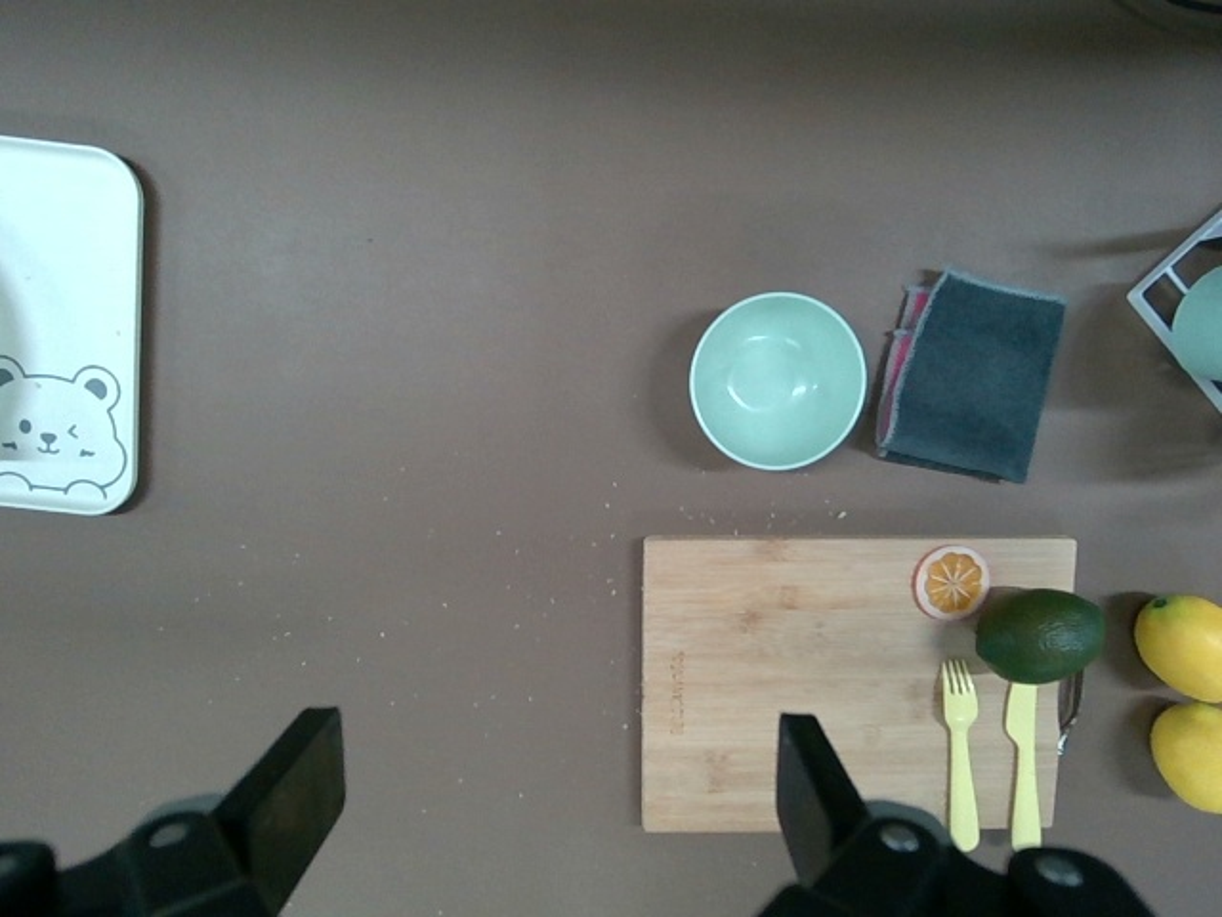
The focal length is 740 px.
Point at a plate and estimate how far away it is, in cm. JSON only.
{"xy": [69, 199], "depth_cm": 52.6}
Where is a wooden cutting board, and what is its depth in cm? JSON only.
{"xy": [760, 629], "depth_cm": 56.0}
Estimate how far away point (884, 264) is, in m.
0.540
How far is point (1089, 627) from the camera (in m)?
0.500
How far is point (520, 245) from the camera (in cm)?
53.7
